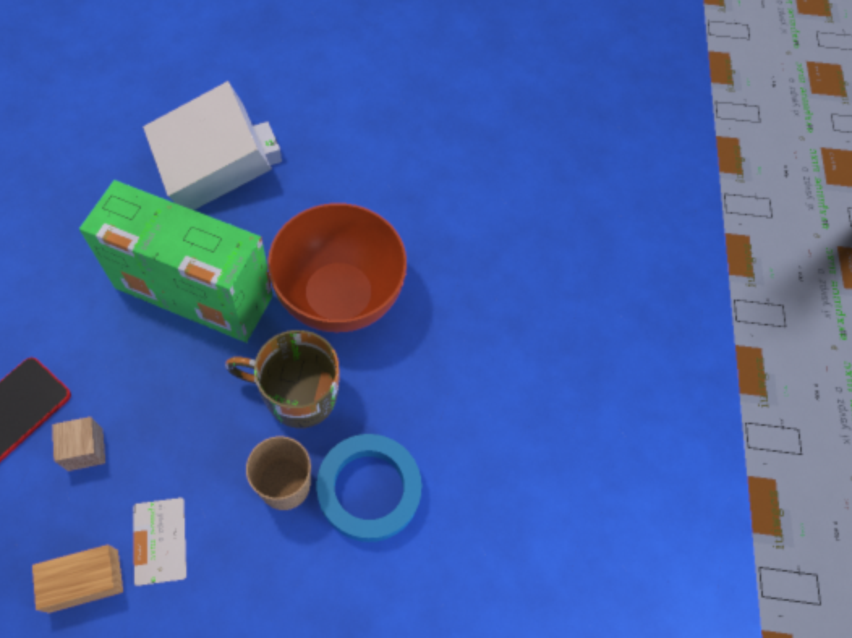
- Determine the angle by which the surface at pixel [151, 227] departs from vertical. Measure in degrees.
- 90 deg
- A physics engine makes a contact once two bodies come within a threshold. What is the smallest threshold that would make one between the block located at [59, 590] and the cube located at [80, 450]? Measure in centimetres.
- 9.8 centimetres
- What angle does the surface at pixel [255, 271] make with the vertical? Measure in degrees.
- 0 deg
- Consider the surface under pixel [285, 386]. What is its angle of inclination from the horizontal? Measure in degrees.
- 0 deg
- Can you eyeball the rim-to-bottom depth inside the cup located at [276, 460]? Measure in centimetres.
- 6.8 centimetres
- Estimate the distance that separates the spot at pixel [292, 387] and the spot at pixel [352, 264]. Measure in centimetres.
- 18.0 centimetres
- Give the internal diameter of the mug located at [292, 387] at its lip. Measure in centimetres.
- 8.6 centimetres
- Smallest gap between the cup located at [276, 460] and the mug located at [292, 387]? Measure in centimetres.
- 2.9 centimetres
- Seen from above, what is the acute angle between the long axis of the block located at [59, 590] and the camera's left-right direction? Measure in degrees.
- 17 deg
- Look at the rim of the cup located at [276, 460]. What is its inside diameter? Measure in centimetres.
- 6.2 centimetres
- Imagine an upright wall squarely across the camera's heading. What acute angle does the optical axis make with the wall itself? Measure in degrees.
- 27 deg
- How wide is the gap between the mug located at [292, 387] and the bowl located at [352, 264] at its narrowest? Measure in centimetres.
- 1.5 centimetres
